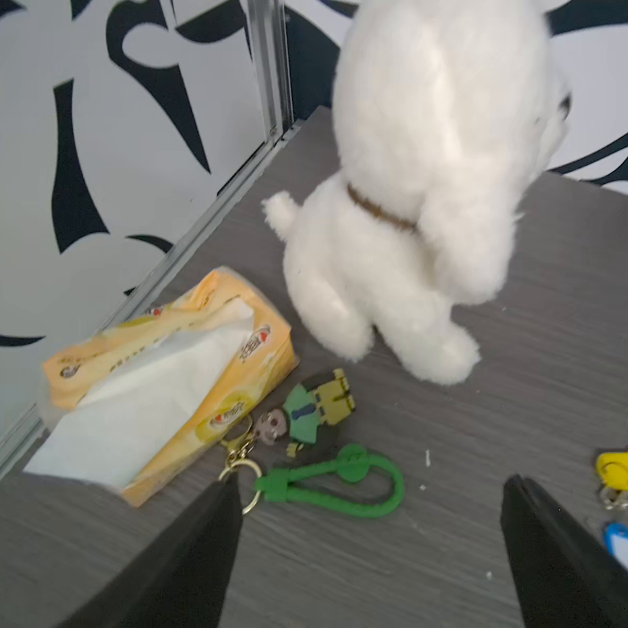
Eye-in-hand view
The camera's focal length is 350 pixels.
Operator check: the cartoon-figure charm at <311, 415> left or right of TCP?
left
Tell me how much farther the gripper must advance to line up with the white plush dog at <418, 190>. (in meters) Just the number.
0.103
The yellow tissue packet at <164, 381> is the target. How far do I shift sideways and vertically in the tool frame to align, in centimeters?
left 11.8, down 4.5
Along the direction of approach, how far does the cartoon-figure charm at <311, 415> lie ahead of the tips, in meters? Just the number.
0.114
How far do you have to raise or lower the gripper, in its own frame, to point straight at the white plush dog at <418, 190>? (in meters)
up 0.059
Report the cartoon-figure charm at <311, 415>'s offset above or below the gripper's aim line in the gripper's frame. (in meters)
down 0.079
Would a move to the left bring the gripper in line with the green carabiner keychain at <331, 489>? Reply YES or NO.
YES.
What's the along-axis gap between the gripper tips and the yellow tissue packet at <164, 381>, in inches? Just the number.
4.1
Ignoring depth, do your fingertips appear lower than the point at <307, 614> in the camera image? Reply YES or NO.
NO.
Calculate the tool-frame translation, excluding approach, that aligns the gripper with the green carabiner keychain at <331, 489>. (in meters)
left 0.020, down 0.114
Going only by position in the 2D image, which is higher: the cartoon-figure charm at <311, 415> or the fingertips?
The cartoon-figure charm at <311, 415>.
